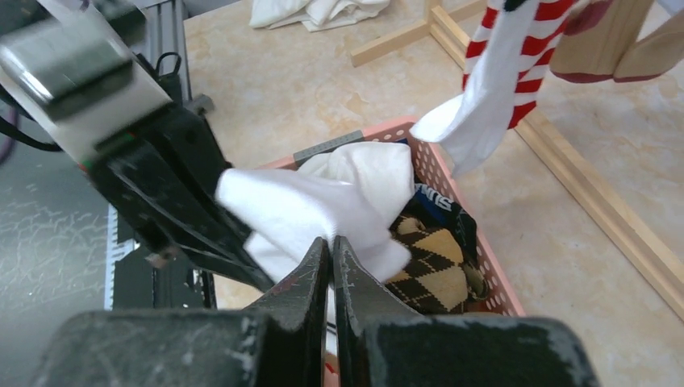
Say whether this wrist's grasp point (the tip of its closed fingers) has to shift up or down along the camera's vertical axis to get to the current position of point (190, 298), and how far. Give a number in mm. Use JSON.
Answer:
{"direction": "down", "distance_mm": 104}

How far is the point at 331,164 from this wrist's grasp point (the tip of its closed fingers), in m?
0.197

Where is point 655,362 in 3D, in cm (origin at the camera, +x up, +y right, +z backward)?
(-15.6, 29.4, -32.5)

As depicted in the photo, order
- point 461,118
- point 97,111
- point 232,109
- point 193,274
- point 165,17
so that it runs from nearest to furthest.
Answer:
point 97,111, point 461,118, point 193,274, point 232,109, point 165,17

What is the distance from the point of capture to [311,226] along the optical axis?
0.515ft

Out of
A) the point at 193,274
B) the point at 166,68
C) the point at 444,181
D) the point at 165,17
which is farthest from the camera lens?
the point at 165,17

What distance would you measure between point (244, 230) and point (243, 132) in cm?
34.0

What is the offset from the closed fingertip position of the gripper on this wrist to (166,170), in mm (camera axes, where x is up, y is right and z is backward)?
(34, -90, -36)

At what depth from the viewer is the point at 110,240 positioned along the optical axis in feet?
1.528

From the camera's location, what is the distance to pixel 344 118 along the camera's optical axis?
19.65 inches

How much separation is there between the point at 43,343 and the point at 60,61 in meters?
0.444

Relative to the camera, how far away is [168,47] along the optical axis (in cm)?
62.2

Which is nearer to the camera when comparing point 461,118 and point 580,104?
point 461,118

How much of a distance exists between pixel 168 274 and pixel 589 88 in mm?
598

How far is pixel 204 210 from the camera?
202mm

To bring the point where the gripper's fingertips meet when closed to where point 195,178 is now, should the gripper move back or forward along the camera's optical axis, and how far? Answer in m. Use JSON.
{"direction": "forward", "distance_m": 0.047}

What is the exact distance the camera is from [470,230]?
0.313 metres

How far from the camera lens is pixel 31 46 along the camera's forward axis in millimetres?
132

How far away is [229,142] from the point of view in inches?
20.23

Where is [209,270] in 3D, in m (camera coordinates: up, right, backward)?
(-0.052, -0.093, -0.244)

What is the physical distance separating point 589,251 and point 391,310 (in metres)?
0.395

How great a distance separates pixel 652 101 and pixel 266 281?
522 millimetres

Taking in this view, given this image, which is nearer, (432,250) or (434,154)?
(432,250)

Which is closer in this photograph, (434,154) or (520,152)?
(434,154)

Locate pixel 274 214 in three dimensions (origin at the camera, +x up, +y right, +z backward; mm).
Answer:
(-9, -32, -166)

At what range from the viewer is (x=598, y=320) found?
346mm

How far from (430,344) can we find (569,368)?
0.012 m
